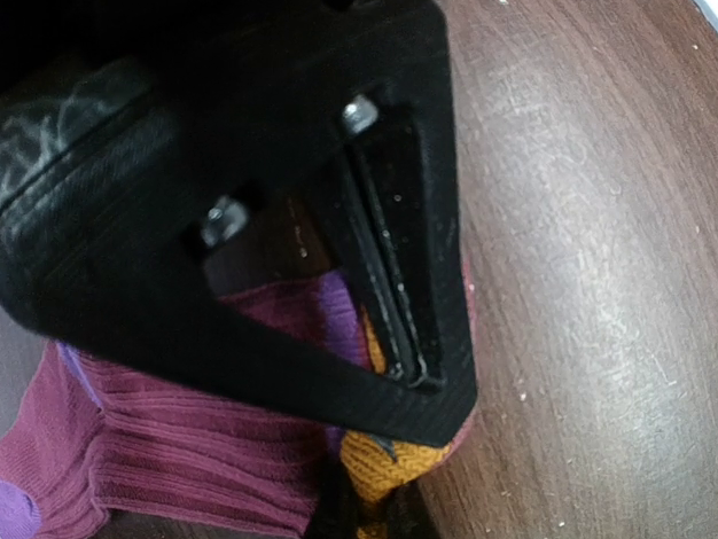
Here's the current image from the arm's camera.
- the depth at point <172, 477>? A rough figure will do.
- 0.10 metres
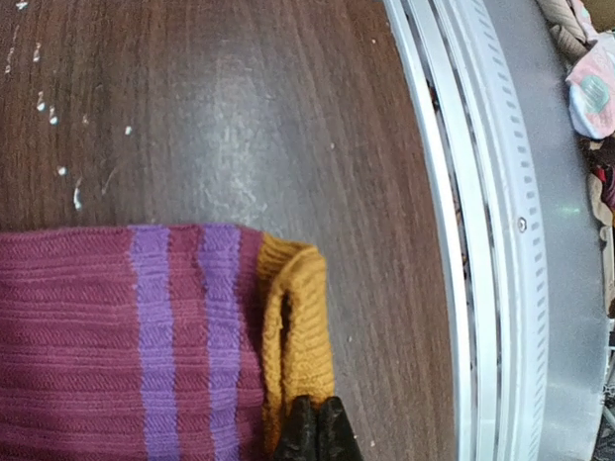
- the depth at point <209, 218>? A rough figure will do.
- 0.09 metres
